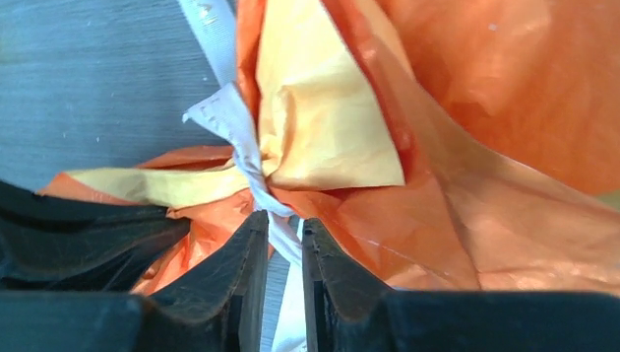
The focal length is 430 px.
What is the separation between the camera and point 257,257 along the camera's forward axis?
0.384ft

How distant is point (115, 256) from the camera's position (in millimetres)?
181

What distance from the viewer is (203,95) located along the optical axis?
0.833ft

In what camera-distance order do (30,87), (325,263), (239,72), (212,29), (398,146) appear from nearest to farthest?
(325,263)
(398,146)
(239,72)
(212,29)
(30,87)

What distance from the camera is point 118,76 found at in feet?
0.91

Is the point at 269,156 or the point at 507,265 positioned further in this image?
the point at 269,156

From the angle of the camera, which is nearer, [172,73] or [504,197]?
[504,197]

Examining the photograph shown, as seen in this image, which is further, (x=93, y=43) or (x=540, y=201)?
(x=93, y=43)

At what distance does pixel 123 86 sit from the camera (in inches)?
10.88

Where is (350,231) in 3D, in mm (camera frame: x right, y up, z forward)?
(17, -23, 182)

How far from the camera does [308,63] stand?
16.6cm

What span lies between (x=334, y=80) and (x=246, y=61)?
0.155 feet

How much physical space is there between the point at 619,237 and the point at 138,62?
0.858 ft

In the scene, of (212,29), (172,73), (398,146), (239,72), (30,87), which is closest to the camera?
(398,146)

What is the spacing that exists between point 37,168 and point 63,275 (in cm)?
22.6

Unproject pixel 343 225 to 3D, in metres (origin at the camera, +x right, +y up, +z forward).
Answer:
(0.014, -0.021, 0.183)

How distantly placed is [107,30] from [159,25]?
44 millimetres

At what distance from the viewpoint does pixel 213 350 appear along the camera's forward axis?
6.0cm

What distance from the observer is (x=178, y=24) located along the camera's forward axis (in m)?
0.25

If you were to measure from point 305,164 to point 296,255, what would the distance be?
0.06 m

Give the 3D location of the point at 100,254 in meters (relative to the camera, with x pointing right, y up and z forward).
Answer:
(-0.087, -0.033, 0.173)

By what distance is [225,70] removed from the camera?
24.2 cm

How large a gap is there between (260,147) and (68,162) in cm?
20.5
